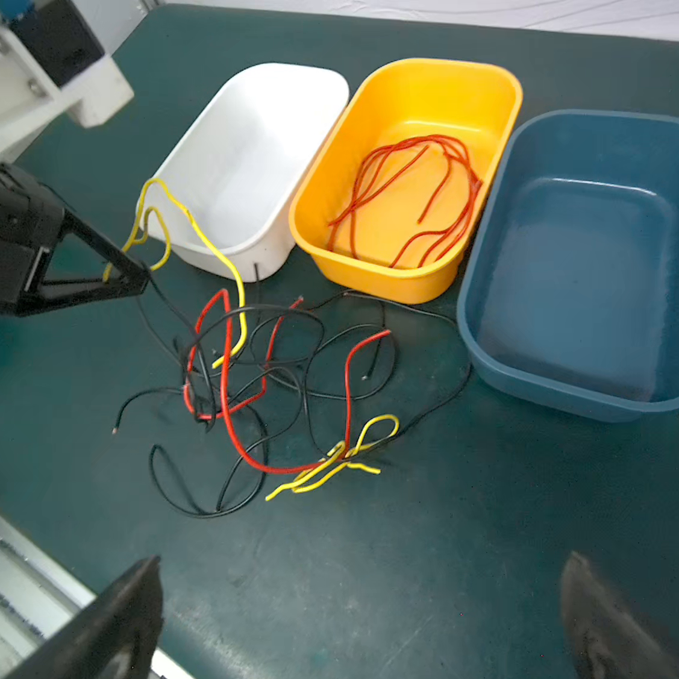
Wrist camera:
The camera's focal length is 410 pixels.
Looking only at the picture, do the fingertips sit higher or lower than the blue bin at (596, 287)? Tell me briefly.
The fingertips are lower in the picture.
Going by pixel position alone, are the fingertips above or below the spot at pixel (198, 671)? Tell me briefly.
In the picture, the fingertips are above the spot at pixel (198, 671).
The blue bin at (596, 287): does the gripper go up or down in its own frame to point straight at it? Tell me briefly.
Shift down.
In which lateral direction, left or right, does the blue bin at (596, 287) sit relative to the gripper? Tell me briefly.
Measured against the claw, the blue bin lies right.
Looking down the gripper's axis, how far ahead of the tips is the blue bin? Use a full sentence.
The approach-axis offset between the TCP and the blue bin is 27.0 cm.
